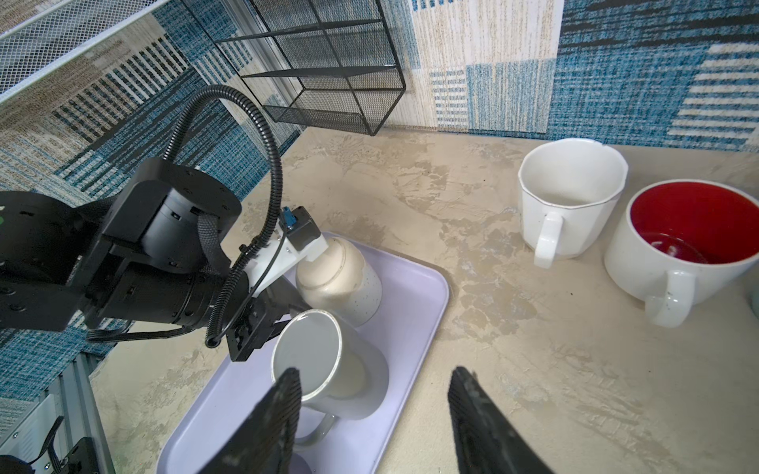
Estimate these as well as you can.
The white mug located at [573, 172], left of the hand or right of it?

right

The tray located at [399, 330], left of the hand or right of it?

right

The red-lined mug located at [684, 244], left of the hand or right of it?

right

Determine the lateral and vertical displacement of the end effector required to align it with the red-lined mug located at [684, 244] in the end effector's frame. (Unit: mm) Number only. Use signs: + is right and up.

[317, -43]

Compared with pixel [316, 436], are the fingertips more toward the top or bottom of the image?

top

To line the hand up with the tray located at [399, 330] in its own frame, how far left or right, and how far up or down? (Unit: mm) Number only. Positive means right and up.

[33, -166]

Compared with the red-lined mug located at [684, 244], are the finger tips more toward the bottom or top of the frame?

bottom

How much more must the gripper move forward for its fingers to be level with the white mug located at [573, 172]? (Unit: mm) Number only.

217

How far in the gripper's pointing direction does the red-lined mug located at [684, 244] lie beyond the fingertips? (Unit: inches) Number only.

6.8

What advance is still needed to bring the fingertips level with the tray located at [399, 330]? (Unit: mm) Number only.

188

